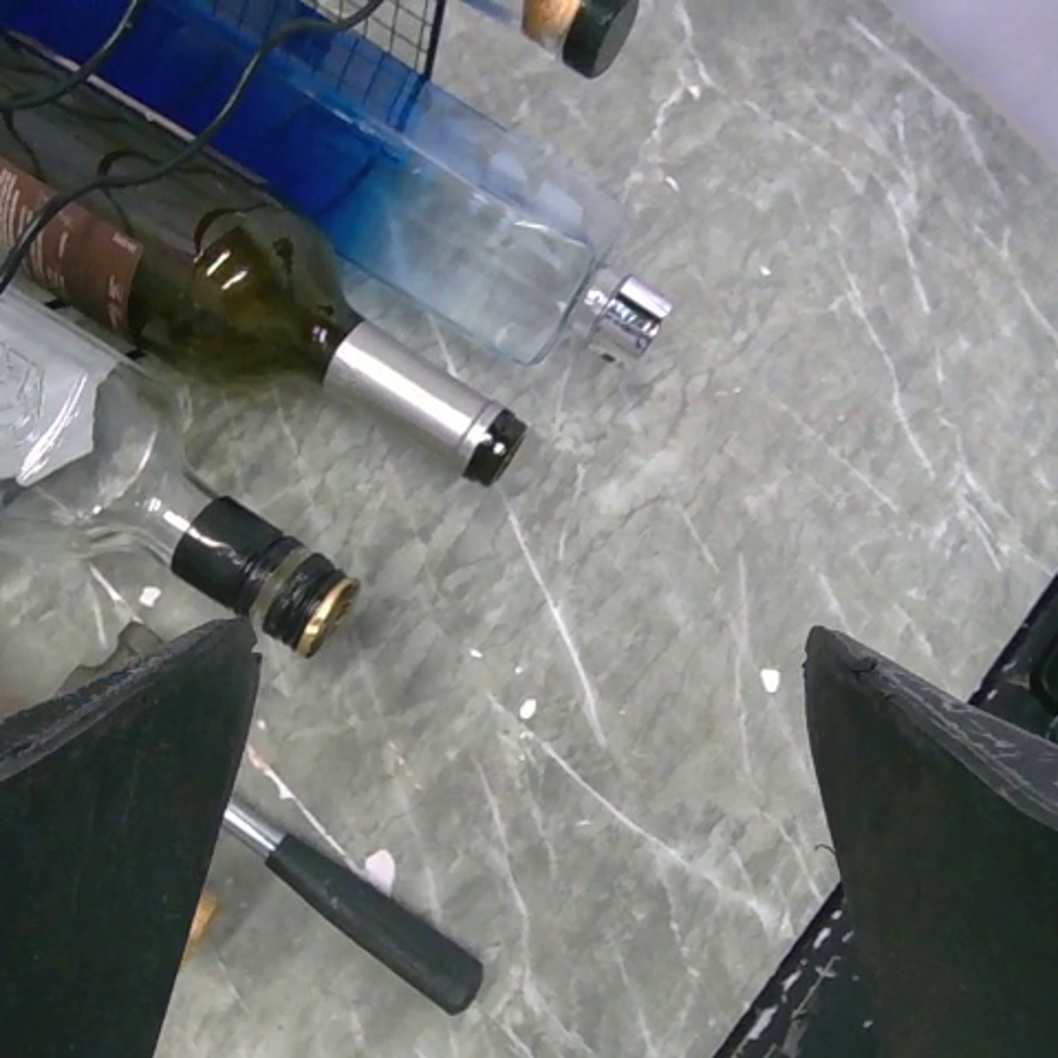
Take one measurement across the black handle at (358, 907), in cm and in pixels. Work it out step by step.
True span ≈ 8.0 cm
Opposite edges: (278, 847), (475, 995)
Apparent span = √((475 - 278)² + (995 - 847)²) = 246 px
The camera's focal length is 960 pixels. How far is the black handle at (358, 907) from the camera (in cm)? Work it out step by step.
Depth = focal length · true span / apparent span = 960 · 8.0 / 246 = 31.2 cm
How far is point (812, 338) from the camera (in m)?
0.483
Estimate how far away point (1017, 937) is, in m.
0.081
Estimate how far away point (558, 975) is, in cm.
32.8
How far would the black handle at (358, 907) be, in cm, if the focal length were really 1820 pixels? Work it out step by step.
Depth = focal length · true span / apparent span = 1820 · 8.0 / 246 = 59.2 cm
